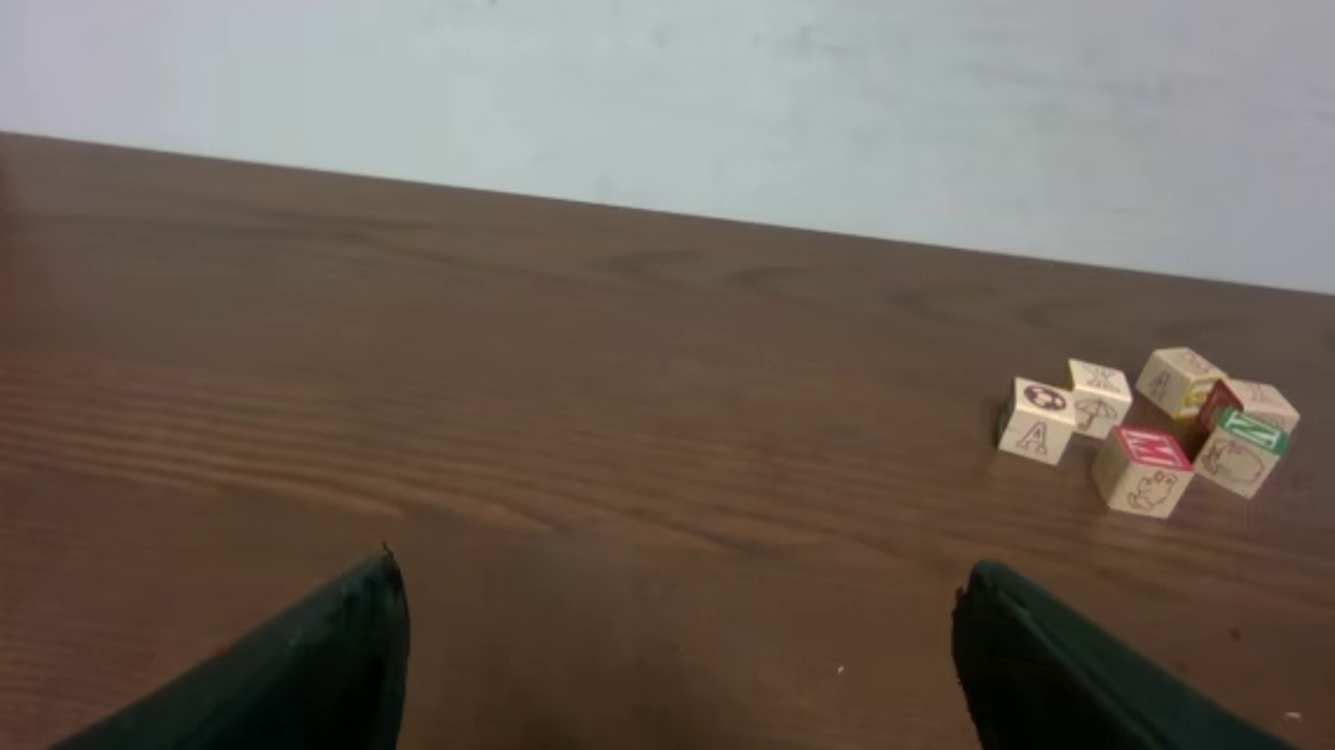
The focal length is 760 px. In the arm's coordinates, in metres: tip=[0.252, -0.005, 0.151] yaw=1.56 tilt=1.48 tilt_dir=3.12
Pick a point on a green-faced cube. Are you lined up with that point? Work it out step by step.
Green-faced cube: pixel (1242, 451)
Where the gripper would land if lowered vertically: below the image
Gap right in the image ≈ 0.306 m
Gap up in the image ≈ 0.233 m
Image right, in the arm's axes = (cos(yaw), sin(yaw)) = (cos(1.56), sin(1.56)) = (0.011, 1.000)
Image up, in the arm's axes = (-sin(yaw), cos(yaw)) = (-1.000, 0.011)
Move = gap right × image right + gap up × image up = 0.306 × (0.011, 1.000) + 0.233 × (-1.000, 0.011) = (-0.230, 0.309) m
Goal = tip + move = (0.252, -0.005) + (-0.230, 0.309) = (0.022, 0.304) m
Length of the move = √((-0.230)² + 0.309²) = 0.385 m
Lined up (within 0.02 m)? 0.385 ≥ 0.02, so no
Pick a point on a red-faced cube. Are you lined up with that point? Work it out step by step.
Red-faced cube: pixel (1146, 469)
Where the gripper would land if lowered vertically: below the image
Gap right in the image ≈ 0.238 m
Gap up in the image ≈ 0.206 m
Image right, in the arm's axes = (cos(yaw), sin(yaw)) = (cos(1.56), sin(1.56)) = (0.011, 1.000)
Image up, in the arm's axes = (-sin(yaw), cos(yaw)) = (-1.000, 0.011)
Move = gap right × image right + gap up × image up = 0.238 × (0.011, 1.000) + 0.206 × (-1.000, 0.011) = (-0.203, 0.240) m
Goal = tip + move = (0.252, -0.005) + (-0.203, 0.240) = (0.049, 0.235) m
Length of the move = √((-0.203)² + 0.240²) = 0.314 m
Lined up (within 0.02 m)? 0.314 ≥ 0.02, so no
